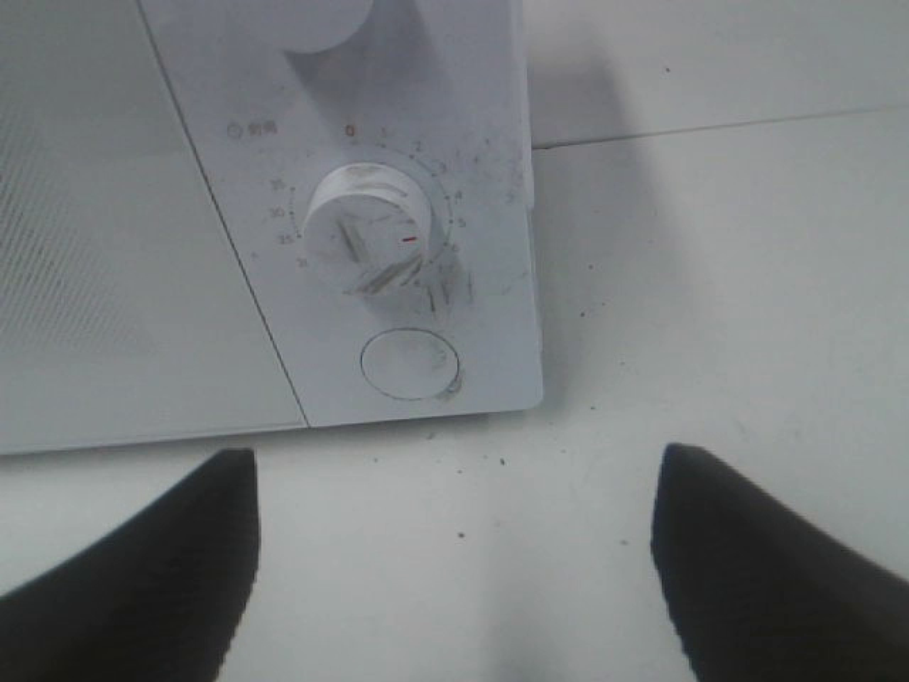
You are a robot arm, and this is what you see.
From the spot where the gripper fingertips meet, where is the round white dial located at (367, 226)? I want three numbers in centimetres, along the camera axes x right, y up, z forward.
(-2.5, 5.6, 7.9)
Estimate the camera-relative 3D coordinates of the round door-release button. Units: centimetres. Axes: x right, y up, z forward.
(-1.7, -1.8, 25.6)
